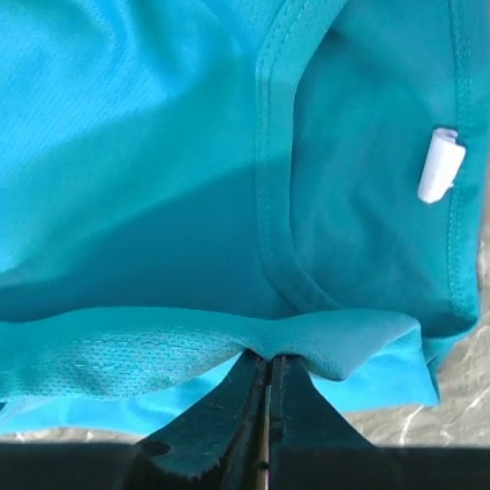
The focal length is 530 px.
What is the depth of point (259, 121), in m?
0.20
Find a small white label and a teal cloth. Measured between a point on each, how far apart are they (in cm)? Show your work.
Small white label: pixel (447, 154), depth: about 20.2 cm
Teal cloth: pixel (136, 174), depth: about 21.0 cm
Difference in the image plane: about 12.1 cm
Depth difference = 21.0 - 20.2 = 0.8 cm
Distance = sqrt(difference in the image plane^2 + depth difference^2) = sqrt(12.1^2 + 0.8^2) = 12.1 cm
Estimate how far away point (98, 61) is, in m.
0.18
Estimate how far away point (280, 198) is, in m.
0.21
